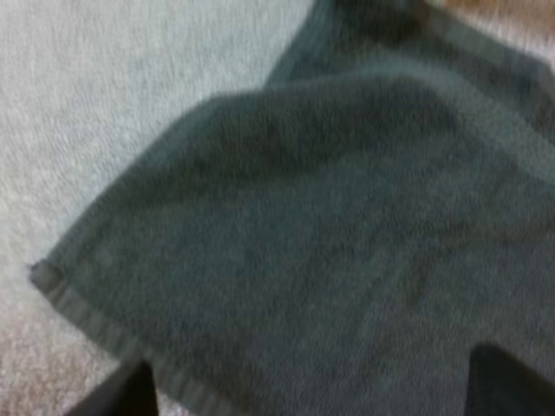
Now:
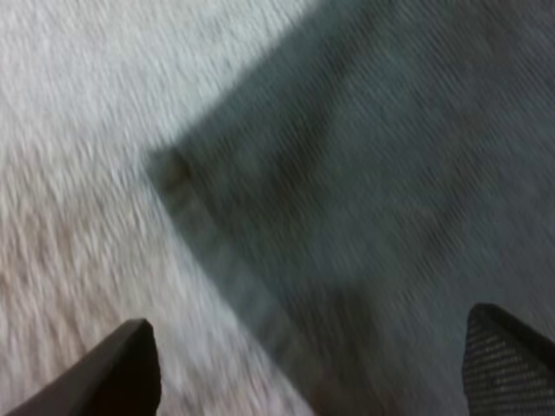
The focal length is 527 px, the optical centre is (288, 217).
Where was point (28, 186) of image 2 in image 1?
[9, 140]
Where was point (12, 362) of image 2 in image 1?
out of view
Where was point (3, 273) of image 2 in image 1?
out of view
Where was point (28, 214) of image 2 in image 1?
[7, 156]
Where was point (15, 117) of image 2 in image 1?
[4, 99]
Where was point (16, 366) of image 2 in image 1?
out of view
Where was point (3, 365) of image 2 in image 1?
out of view
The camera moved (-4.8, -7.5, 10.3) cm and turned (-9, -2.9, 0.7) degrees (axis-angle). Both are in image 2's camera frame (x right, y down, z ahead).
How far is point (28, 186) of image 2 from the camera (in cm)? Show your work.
Match in image 1: (9, 140)
Lens distortion: small
With the camera's turn undone = (9, 140) rotated by (9, 2.9, -0.7) degrees = (32, 59)
Disparity in y = 59 − 186 = -127 px
Pixels from centre = 59 − 217 = -158 px
Depth = (focal length × move down − pixels from centre × move ahead) / disparity = (527 × (-7.5) − (-158) × 10.3) / (-127) = (-3952.5 − (-1627.4)) / (-127) = -2325.1 / (-127) = 18.3 cm
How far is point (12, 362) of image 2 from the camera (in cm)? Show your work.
Match in image 1: out of view, so can't triangulate
Estimated depth ≈ 17.0 cm
